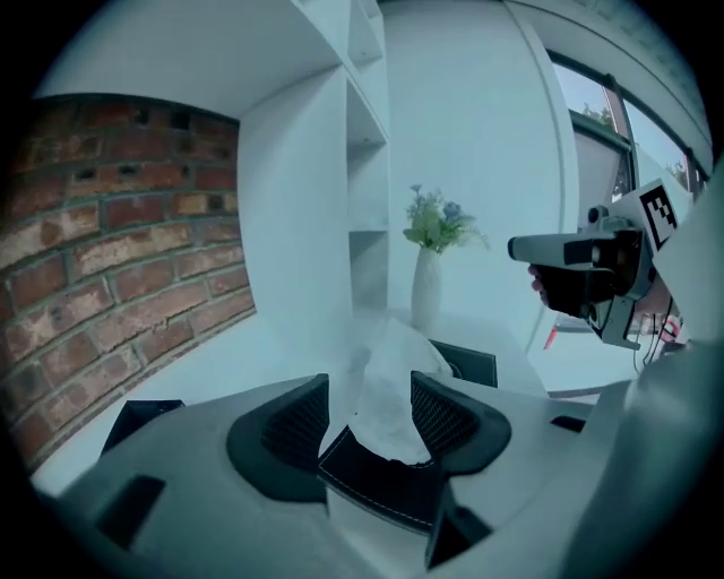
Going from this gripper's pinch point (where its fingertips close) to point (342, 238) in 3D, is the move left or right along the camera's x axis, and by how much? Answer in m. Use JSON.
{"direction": "left", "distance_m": 0.040}

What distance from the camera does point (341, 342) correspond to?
0.28m

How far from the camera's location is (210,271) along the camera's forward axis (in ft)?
0.93

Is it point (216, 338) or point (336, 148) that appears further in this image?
point (216, 338)

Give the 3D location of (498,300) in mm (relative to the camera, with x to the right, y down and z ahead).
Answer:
(517, 41, 575)

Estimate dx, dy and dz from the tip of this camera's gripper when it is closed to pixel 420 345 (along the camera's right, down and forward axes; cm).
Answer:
(5.4, 1.1, 7.7)

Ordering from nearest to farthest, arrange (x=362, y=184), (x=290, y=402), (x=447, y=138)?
(x=290, y=402) → (x=362, y=184) → (x=447, y=138)

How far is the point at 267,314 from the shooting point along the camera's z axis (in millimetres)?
322

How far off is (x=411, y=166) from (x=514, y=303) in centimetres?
65.7

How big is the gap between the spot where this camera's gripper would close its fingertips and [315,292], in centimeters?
18.3

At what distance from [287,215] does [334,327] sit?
19.1 centimetres

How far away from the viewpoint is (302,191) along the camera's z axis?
212mm

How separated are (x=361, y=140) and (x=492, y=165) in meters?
0.47

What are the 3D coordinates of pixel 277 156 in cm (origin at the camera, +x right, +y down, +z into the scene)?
(-13.5, -20.3, 20.4)

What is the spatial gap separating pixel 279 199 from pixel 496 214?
65.9cm

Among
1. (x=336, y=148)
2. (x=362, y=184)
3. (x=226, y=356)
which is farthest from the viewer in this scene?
(x=362, y=184)

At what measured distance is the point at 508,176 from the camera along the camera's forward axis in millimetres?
435

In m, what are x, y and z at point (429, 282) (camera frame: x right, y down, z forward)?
(0.141, -0.017, 0.372)

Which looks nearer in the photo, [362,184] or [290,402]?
[290,402]

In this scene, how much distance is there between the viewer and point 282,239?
248 mm

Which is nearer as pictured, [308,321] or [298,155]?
[298,155]

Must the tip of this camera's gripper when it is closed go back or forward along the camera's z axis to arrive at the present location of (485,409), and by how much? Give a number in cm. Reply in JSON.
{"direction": "back", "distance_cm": 5.9}

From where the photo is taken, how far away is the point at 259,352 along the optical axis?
11.95 inches

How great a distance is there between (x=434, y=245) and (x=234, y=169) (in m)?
0.49

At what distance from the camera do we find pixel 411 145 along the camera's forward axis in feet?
1.66

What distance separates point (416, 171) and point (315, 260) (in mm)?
535

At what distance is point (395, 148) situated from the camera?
0.52 m
